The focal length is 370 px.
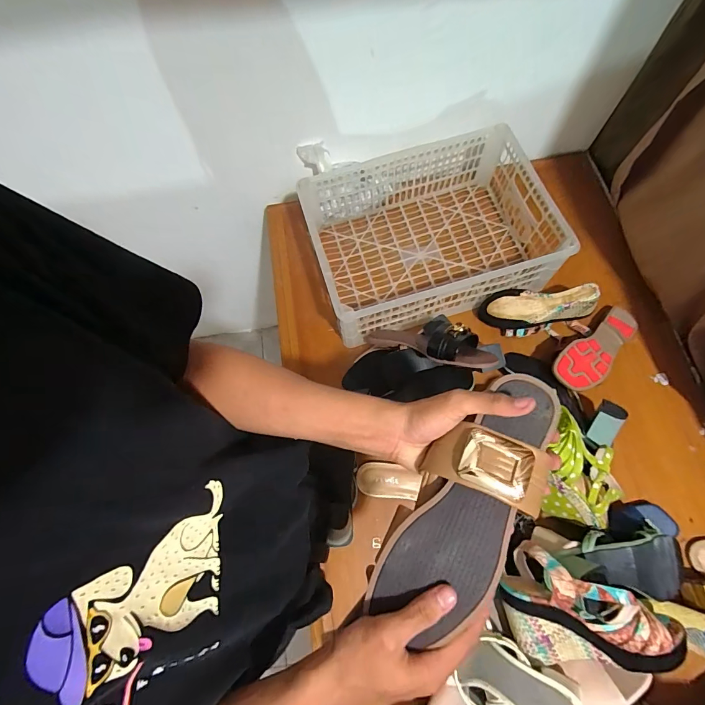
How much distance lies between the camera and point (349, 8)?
0.538 meters

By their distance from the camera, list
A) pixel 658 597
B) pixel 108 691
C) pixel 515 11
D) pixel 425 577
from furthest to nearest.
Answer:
pixel 515 11 > pixel 658 597 > pixel 425 577 > pixel 108 691

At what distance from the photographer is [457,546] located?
1.005 feet

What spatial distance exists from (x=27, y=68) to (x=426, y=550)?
941mm

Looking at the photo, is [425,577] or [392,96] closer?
[425,577]

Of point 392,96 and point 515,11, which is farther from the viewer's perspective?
point 392,96

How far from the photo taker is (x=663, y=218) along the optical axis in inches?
26.35

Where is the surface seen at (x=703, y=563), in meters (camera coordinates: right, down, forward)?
(0.559, 0.336, 0.583)

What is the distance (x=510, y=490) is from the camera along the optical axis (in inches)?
11.60

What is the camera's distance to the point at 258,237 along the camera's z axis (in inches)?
37.55

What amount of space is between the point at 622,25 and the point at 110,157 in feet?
3.286

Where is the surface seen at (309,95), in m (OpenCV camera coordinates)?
(-0.081, -0.486, 0.692)

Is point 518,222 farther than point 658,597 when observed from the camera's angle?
Yes

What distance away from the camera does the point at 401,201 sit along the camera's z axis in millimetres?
843

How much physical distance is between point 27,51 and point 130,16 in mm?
214

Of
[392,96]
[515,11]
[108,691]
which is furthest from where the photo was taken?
[392,96]

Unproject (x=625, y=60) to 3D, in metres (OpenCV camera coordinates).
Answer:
(0.514, -0.549, 0.688)

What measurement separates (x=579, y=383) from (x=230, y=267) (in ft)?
2.869

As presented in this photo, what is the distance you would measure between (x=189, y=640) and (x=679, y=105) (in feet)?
3.062

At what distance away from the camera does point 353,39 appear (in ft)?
1.926

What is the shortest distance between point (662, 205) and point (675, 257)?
11.3 centimetres

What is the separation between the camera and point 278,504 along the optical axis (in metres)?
0.373

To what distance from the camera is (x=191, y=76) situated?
2.079 ft
